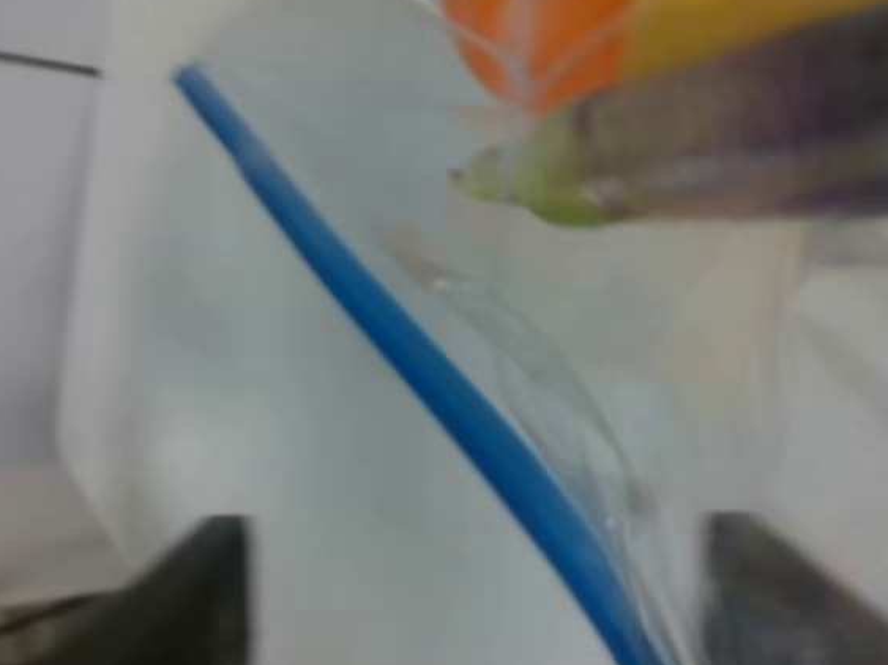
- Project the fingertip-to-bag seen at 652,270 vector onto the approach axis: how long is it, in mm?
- 210mm in the pointing direction.
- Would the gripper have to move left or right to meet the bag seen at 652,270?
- The bag seen at 652,270? right.
